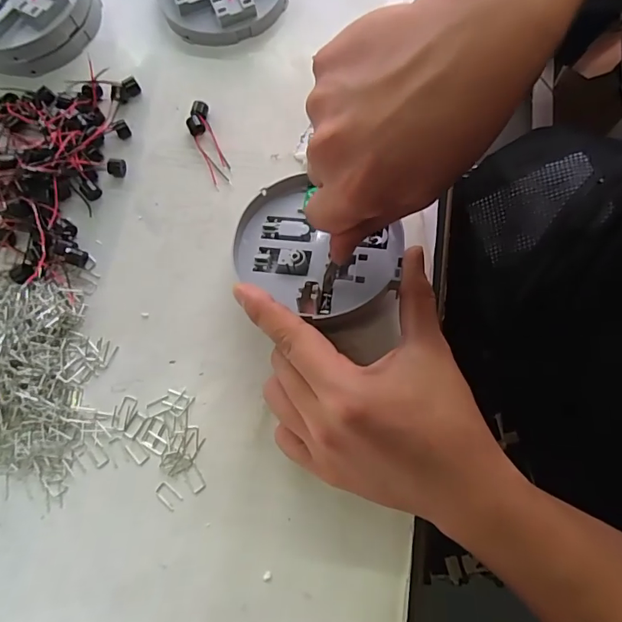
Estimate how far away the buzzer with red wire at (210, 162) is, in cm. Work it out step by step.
Opposite edges: (197, 114), (229, 183)
True size ≈ 5.5 cm
Size in the image = √((229 - 197)² + (183 - 114)²) = 76 px
Focal length ≈ 450 px
Distance from the camera = focal length × true size / size in the image = 450 × 5.5 / 76 = 32.6 cm
